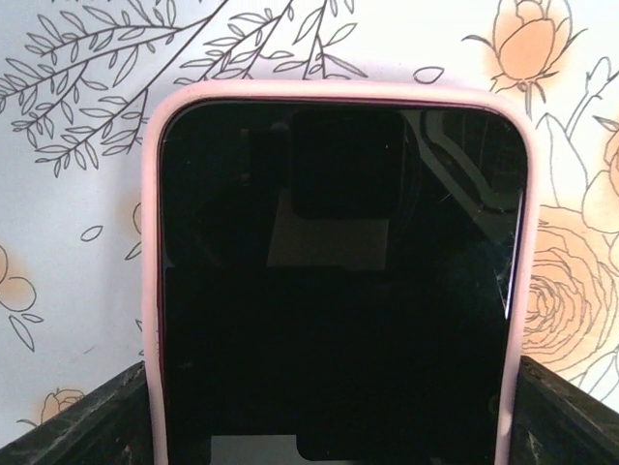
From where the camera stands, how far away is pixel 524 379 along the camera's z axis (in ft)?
0.26

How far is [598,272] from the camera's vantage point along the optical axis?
89 millimetres

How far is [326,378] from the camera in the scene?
85mm

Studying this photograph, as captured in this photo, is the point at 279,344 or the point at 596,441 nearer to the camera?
the point at 596,441

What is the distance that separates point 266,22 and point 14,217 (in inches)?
2.90

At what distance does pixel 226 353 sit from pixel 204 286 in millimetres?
14

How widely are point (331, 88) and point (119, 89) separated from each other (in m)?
0.05

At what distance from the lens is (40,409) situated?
0.351ft

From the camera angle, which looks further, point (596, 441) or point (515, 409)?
point (515, 409)

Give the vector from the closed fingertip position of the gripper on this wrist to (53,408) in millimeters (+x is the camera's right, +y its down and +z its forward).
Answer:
(-69, 10, 12)

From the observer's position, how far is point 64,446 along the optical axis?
0.06 m

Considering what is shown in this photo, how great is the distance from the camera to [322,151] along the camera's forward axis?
0.08 m

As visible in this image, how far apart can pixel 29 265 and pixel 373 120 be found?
3.43 inches

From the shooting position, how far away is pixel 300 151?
7.8 cm

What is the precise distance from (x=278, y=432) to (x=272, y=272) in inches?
1.33

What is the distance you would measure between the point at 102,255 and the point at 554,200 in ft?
0.34

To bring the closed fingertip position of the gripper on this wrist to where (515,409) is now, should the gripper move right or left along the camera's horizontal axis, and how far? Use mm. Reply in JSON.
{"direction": "right", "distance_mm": 37}

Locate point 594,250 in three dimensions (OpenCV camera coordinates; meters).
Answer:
(0.062, 0.004, 0.089)

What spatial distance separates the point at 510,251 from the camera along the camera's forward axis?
0.261 feet

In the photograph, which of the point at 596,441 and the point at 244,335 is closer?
the point at 596,441

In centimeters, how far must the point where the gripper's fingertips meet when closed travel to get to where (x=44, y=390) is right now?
7.2

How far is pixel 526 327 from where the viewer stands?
9.3 centimetres

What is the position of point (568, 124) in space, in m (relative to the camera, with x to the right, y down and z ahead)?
(0.054, -0.023, 0.085)

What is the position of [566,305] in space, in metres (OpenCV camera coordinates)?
(0.057, 0.016, 0.091)
